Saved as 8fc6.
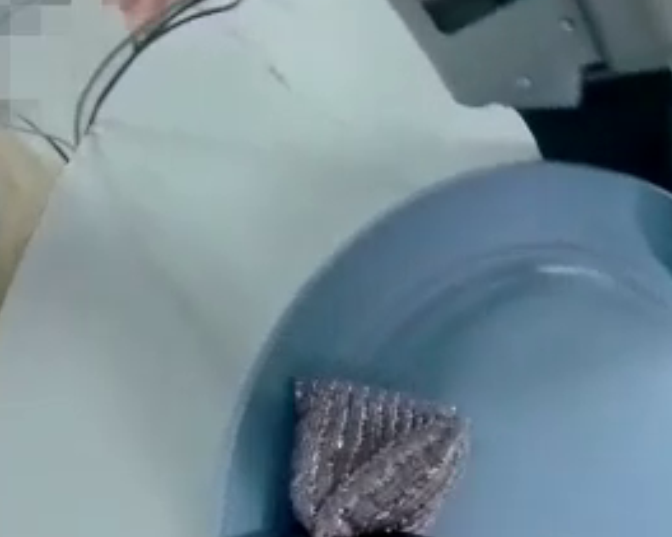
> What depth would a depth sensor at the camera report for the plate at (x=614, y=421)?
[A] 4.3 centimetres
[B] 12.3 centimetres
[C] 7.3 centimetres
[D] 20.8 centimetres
[B] 12.3 centimetres
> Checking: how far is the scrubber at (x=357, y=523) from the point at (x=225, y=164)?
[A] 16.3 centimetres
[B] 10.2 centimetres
[A] 16.3 centimetres
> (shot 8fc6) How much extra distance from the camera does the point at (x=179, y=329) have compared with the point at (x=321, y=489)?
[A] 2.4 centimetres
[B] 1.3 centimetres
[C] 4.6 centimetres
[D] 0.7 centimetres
[C] 4.6 centimetres
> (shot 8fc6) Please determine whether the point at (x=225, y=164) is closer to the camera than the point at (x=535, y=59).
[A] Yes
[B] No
[B] No
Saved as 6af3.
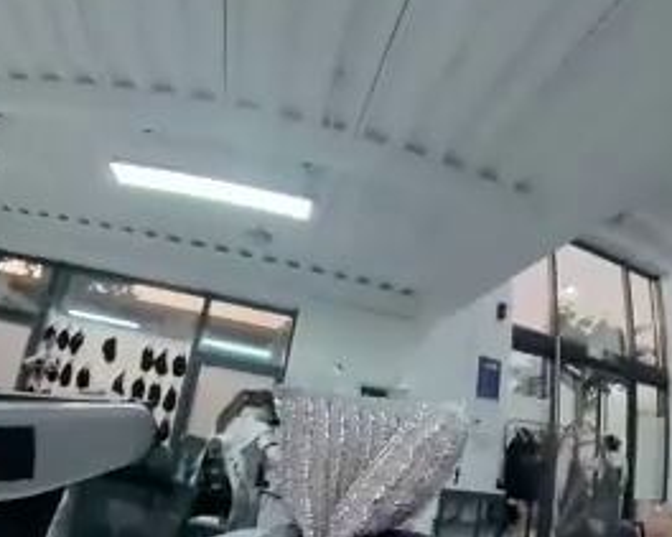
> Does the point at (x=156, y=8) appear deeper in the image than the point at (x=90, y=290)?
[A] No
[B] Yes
[A] No
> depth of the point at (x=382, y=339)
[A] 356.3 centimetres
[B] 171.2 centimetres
[A] 356.3 centimetres
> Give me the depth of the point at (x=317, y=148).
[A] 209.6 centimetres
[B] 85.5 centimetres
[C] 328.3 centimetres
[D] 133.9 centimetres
[A] 209.6 centimetres
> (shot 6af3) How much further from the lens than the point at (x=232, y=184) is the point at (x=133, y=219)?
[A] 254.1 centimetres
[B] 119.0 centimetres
[B] 119.0 centimetres
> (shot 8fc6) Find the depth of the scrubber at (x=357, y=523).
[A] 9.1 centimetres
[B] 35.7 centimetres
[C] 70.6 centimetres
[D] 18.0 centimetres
[A] 9.1 centimetres
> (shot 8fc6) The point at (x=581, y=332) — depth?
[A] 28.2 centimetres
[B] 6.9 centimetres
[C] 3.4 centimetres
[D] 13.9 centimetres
[D] 13.9 centimetres
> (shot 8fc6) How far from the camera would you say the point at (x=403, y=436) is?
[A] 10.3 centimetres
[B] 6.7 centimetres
[A] 10.3 centimetres
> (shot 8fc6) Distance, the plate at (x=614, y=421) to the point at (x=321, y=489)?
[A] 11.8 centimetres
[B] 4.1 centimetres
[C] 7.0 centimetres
[A] 11.8 centimetres
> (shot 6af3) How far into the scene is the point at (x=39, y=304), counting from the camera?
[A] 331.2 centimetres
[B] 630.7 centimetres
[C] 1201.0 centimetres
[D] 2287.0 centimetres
[A] 331.2 centimetres
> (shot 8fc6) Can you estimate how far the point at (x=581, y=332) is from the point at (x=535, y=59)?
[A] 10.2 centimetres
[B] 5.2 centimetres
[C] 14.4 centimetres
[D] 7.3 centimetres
[A] 10.2 centimetres
